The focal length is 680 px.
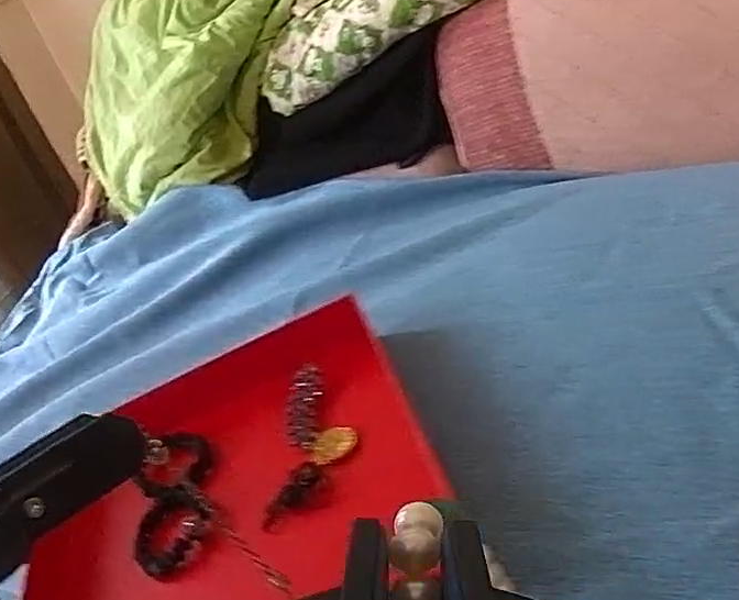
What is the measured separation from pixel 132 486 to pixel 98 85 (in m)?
0.606

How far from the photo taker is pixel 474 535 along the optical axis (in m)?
0.111

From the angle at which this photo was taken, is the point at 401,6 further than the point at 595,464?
Yes

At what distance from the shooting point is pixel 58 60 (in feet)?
3.864

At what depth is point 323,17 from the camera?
2.096 ft

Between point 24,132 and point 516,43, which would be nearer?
point 516,43

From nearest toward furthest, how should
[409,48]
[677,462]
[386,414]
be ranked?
[677,462] < [386,414] < [409,48]

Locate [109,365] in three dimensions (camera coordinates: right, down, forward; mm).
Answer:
(-228, 54, 559)

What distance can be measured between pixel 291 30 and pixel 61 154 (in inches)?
28.67

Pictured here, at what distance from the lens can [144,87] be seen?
0.738 meters

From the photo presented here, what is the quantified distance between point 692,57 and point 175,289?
1.586 feet

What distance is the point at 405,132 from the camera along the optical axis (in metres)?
0.687

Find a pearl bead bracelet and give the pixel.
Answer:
(416, 595)

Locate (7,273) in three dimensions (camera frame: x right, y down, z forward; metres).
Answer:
(-0.666, -0.062, 1.115)

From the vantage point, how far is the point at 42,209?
3.865 ft

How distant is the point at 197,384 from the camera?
437 millimetres

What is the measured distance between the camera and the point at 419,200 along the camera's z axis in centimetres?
58.7

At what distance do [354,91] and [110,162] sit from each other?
32.0 cm
